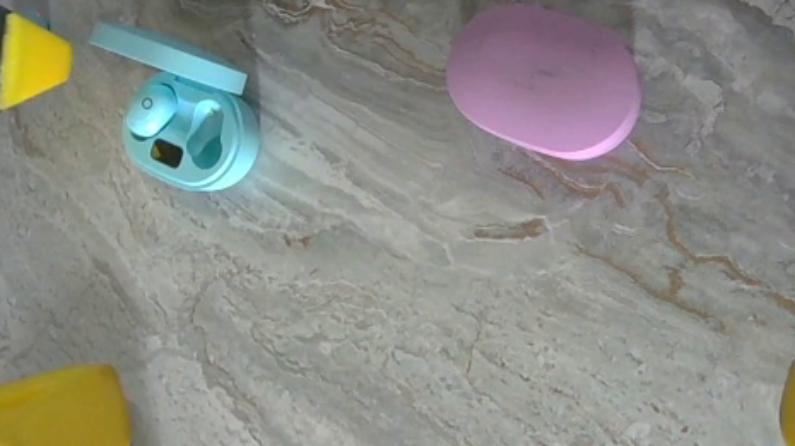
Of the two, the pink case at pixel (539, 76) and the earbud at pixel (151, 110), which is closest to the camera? pink case
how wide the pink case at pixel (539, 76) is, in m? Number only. 0.041
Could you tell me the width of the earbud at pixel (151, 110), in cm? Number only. 2.3
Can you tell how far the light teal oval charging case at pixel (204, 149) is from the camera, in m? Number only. 0.246
